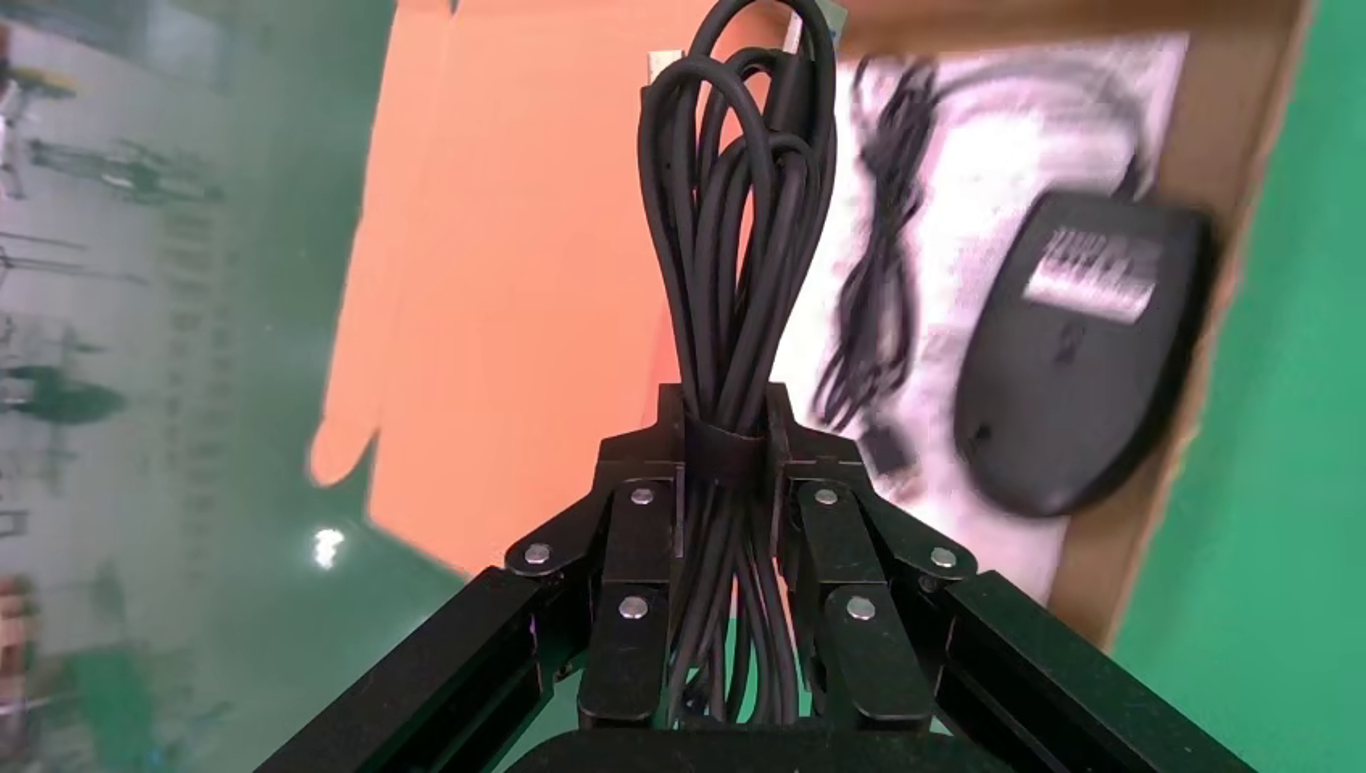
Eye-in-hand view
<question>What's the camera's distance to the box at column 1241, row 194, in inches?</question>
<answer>I'd estimate 7.8 in.</answer>
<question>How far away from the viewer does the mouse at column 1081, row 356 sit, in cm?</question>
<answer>I'd say 21.4 cm.</answer>
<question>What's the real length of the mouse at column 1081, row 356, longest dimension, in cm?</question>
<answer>I'd guess 10.2 cm.</answer>
